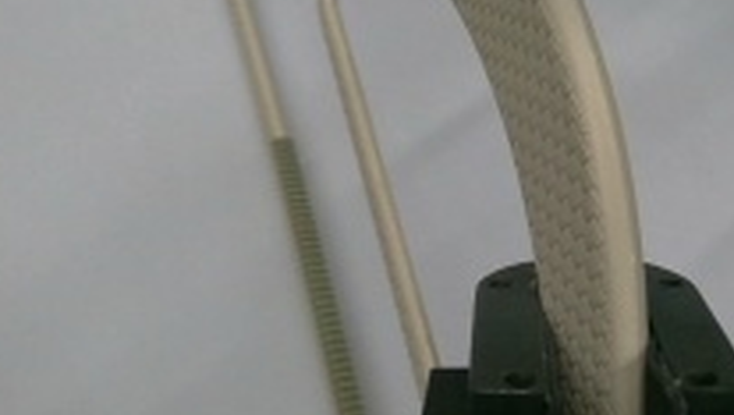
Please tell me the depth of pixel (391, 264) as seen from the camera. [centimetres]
~20.3 centimetres
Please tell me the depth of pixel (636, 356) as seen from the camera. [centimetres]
~7.5 centimetres
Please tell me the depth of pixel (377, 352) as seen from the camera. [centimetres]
~19.1 centimetres
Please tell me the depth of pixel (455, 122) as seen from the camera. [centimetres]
~22.3 centimetres
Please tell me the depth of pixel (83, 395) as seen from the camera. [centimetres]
~19.8 centimetres
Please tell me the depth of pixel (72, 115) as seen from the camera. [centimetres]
~24.6 centimetres
